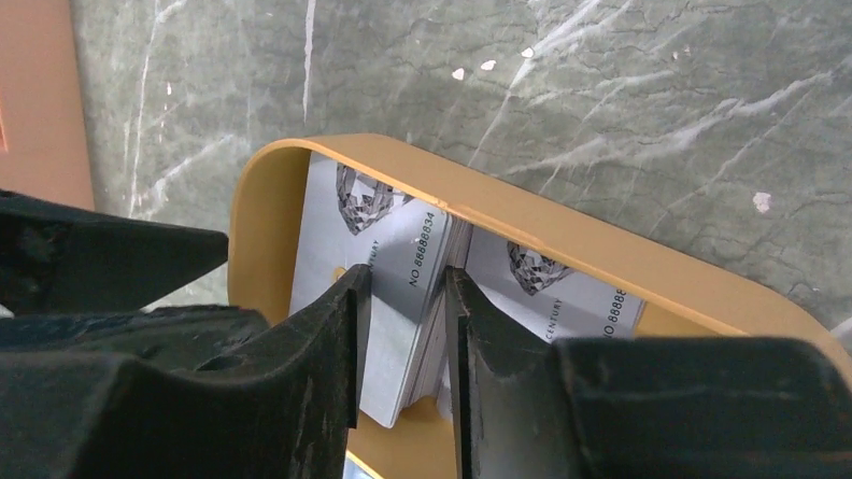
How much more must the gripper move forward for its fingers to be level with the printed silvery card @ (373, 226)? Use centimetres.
The forward distance from the fingertips along the tool axis to the printed silvery card @ (373, 226) is 1.0 cm.
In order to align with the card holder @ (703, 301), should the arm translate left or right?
To center on the card holder @ (703, 301), the arm must translate right.
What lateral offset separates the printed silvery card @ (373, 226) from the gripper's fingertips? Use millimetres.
For the fingers to line up with the printed silvery card @ (373, 226), the hand should shift 11 mm left.
